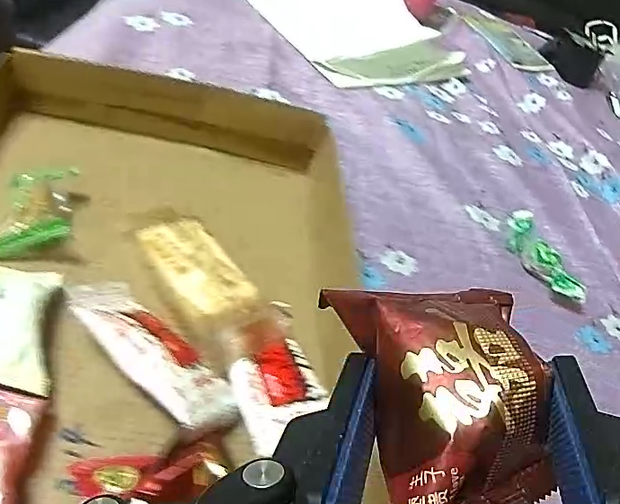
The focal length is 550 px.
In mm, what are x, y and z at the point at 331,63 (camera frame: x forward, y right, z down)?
(446, 13, -157)

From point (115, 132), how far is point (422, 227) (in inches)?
7.82

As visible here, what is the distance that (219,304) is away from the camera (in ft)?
0.752

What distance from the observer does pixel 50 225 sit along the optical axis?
0.230 meters

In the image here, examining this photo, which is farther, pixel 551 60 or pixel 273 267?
pixel 551 60

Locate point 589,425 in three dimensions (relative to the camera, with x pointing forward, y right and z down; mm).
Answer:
(84, 47, 31)

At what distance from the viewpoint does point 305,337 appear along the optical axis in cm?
25.5

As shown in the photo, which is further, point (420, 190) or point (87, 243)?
point (420, 190)

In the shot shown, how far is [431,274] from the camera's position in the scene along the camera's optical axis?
1.026ft

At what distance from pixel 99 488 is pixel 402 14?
1.711 ft

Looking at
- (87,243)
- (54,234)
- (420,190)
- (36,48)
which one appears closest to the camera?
(54,234)

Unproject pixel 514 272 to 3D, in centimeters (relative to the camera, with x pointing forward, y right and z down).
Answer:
(33.2, 12.8, 1.3)

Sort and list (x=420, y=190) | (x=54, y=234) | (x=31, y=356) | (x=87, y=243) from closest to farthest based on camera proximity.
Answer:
1. (x=31, y=356)
2. (x=54, y=234)
3. (x=87, y=243)
4. (x=420, y=190)

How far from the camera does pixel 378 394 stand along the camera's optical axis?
11.5cm

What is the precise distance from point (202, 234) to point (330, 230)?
2.56 inches

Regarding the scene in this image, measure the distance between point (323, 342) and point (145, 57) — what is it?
25.9 centimetres

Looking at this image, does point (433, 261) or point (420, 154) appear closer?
point (433, 261)

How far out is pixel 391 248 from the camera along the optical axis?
12.57 inches

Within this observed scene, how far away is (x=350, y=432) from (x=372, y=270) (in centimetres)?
21.2

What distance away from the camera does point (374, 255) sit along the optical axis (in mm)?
311

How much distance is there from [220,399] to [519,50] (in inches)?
23.24

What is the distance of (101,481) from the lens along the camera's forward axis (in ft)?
0.541

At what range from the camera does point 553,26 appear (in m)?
1.398
